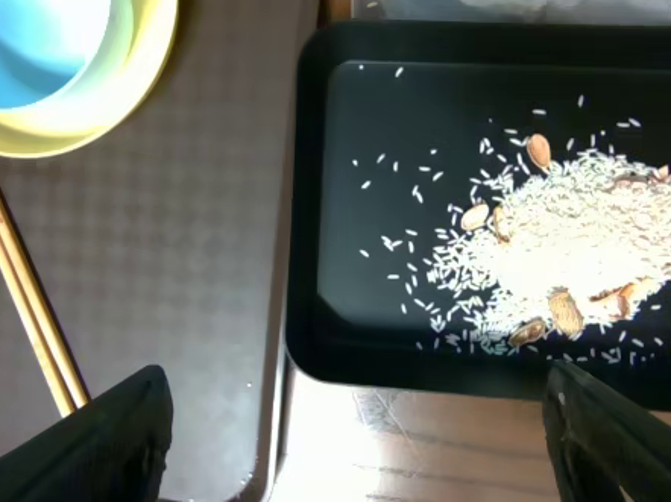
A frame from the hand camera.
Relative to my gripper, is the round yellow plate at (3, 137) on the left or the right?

left

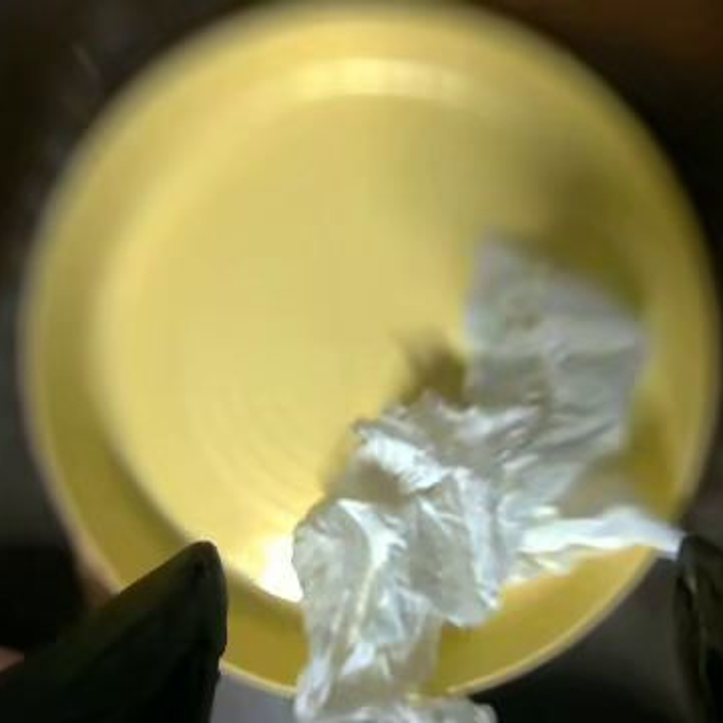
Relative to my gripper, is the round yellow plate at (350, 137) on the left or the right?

left

